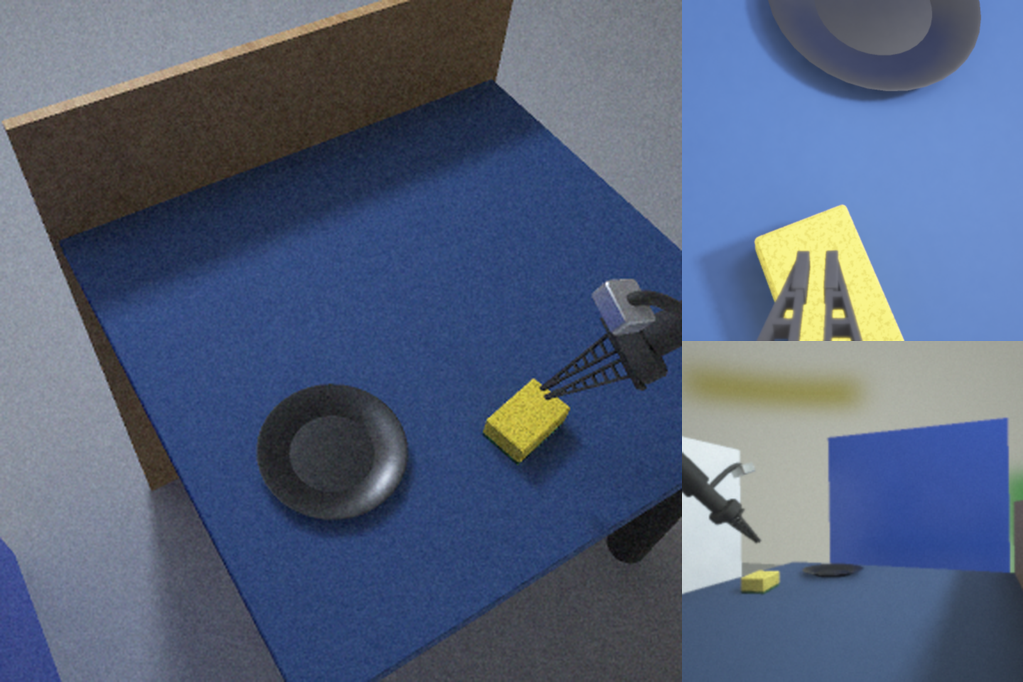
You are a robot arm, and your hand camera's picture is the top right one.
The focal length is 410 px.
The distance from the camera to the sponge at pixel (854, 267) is 24.7 centimetres.
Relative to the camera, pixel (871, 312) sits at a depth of 24.1 centimetres.
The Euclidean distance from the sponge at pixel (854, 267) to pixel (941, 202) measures 10.0 centimetres.
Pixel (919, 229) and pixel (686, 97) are 19.6 centimetres apart.
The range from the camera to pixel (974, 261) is 30.5 centimetres.
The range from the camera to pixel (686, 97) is 29.8 centimetres.
